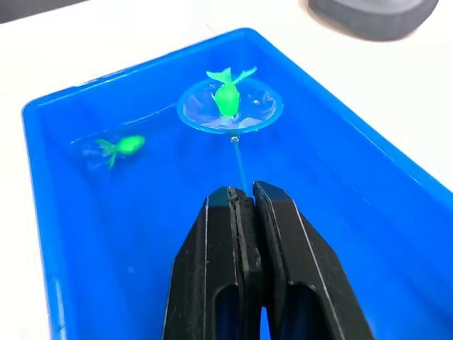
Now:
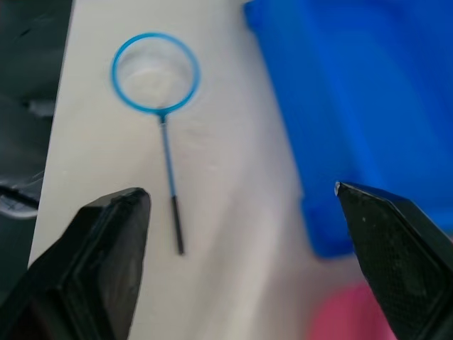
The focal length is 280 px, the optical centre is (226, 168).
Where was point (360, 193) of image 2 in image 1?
on the gripper
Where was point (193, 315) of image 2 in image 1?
out of view
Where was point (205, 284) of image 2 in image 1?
out of view
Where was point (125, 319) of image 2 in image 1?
on the gripper
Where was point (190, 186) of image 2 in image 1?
out of view
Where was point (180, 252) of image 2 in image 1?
out of view
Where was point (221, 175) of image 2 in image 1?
out of view
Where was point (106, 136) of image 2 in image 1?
out of view
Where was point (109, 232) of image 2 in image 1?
on the gripper
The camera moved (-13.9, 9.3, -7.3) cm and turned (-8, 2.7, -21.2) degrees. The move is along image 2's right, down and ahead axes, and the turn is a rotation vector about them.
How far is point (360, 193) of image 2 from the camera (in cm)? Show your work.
In image 1: it moves with the camera, so can't triangulate
Estimated depth ~ 8.5 cm
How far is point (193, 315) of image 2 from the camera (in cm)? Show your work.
In image 1: out of view, so can't triangulate
Estimated depth ~ 17.9 cm
